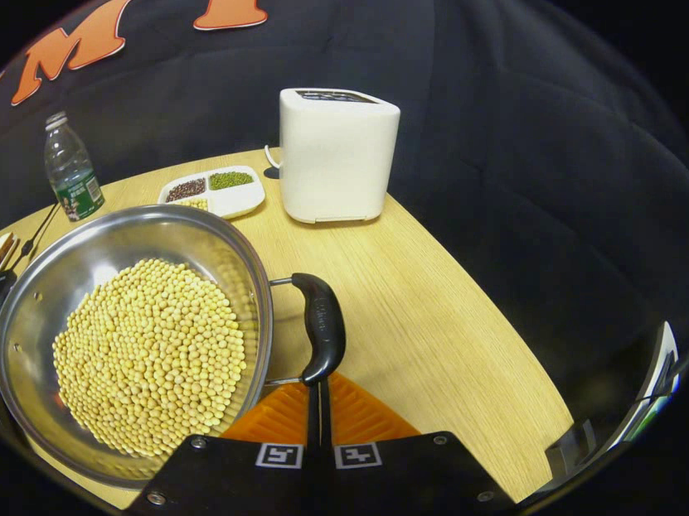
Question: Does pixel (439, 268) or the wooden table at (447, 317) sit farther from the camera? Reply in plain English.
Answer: Out of pixel (439, 268) and the wooden table at (447, 317), the one further from the camera is pixel (439, 268).

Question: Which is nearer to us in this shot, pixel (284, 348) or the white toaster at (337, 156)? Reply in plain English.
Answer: In the depth comparison of pixel (284, 348) and the white toaster at (337, 156), the closer one is pixel (284, 348).

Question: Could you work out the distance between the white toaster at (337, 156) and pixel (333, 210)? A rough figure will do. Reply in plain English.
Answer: As the crow flies, the white toaster at (337, 156) to pixel (333, 210) is 8 cm.

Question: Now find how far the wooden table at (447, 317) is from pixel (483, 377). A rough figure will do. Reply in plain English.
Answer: The actual distance between pixel (483, 377) and the wooden table at (447, 317) is close to 8 cm.

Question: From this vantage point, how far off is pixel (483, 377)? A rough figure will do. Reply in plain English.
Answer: Pixel (483, 377) lies at roughly 19 cm from the camera.

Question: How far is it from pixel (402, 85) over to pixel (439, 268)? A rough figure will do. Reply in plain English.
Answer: The straight-line distance between pixel (402, 85) and pixel (439, 268) is 66 cm.

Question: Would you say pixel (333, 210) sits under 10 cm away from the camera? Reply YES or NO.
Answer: NO

